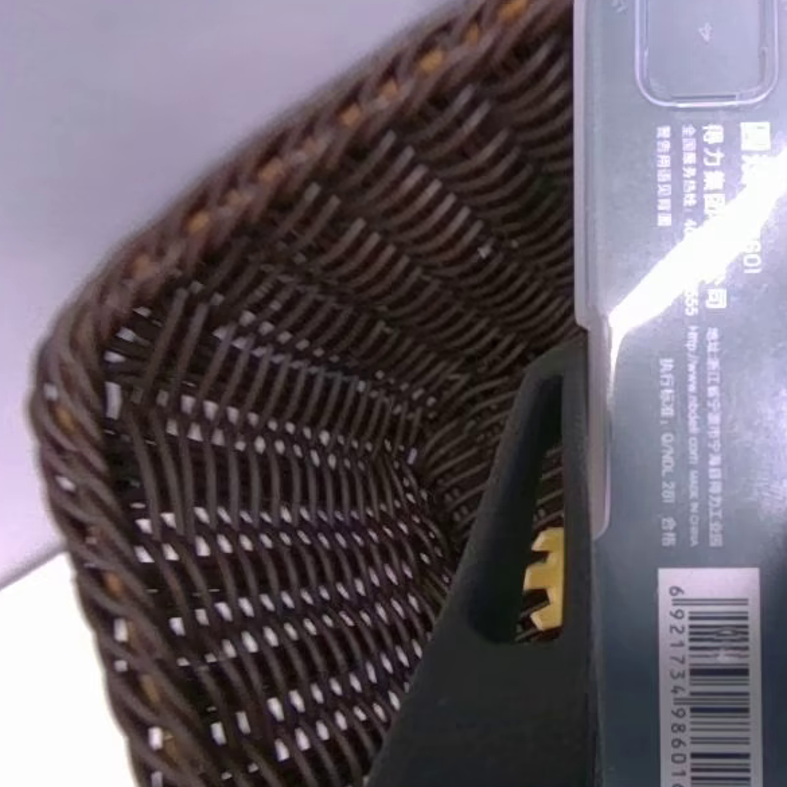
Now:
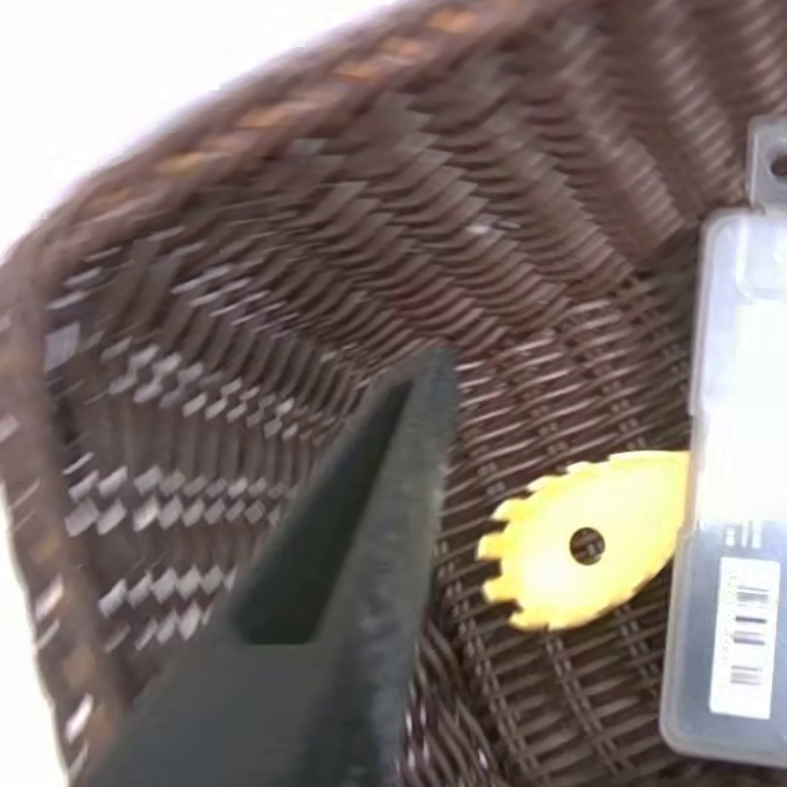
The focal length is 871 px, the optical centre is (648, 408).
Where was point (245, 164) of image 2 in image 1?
[251, 216]
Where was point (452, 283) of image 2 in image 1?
[467, 305]
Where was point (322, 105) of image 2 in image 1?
[311, 154]
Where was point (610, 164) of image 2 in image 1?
hidden
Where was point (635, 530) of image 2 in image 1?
hidden
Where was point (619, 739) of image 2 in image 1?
hidden
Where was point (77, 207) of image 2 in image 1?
[109, 274]
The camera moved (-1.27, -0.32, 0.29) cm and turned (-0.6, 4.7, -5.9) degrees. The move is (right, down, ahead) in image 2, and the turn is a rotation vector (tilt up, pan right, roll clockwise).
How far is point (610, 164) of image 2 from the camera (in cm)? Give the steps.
In image 1: hidden, so can't triangulate
Depth by eye ≈ 20.8 cm
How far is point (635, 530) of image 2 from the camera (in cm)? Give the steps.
In image 1: hidden, so can't triangulate
Depth by eye ≈ 22.5 cm
